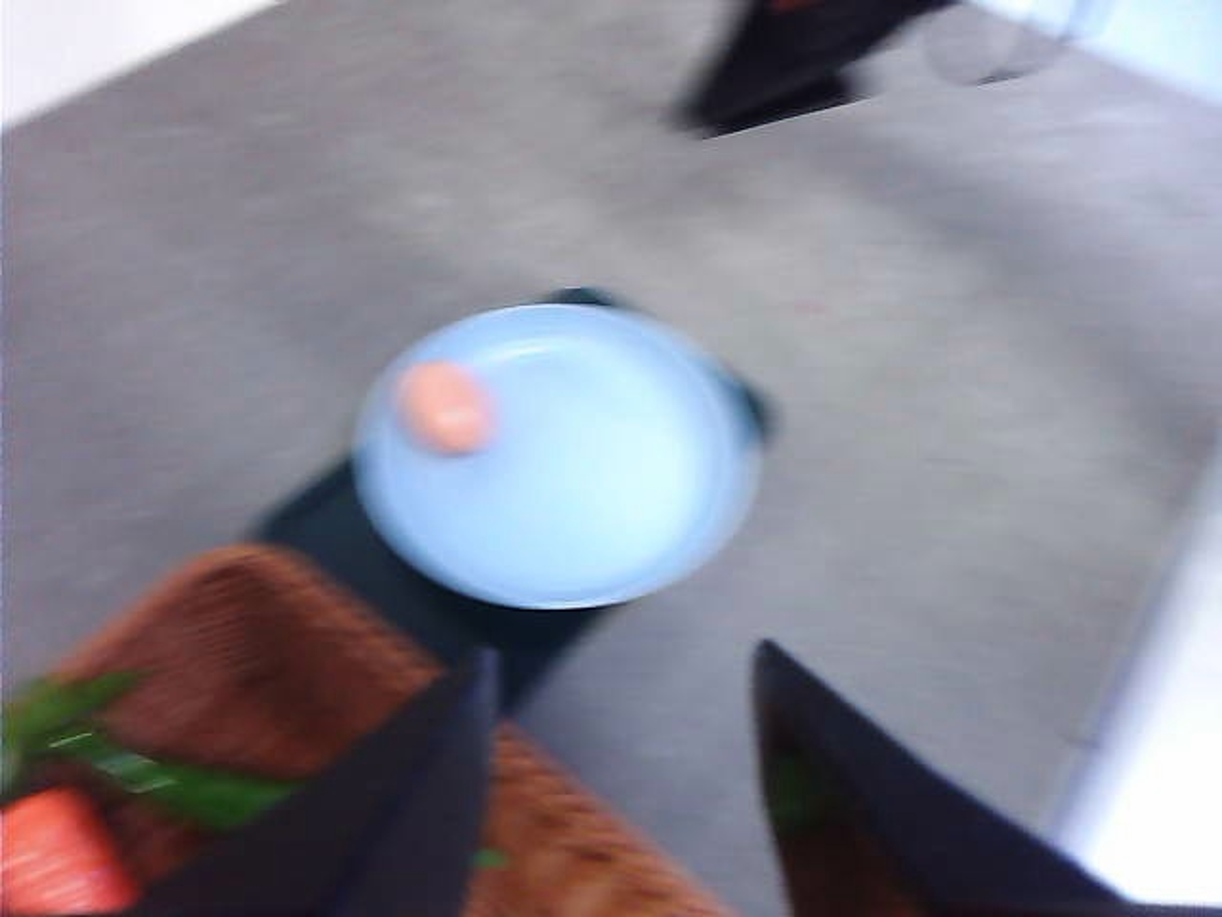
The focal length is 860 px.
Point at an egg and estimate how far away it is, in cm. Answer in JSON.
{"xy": [443, 402], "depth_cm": 46.1}
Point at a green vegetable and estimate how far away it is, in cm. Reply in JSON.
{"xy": [218, 801], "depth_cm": 35.1}
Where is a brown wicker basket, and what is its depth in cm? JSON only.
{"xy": [264, 663], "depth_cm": 40.8}
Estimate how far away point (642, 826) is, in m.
0.390
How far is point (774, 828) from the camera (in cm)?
11.1
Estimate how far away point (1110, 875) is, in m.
0.387
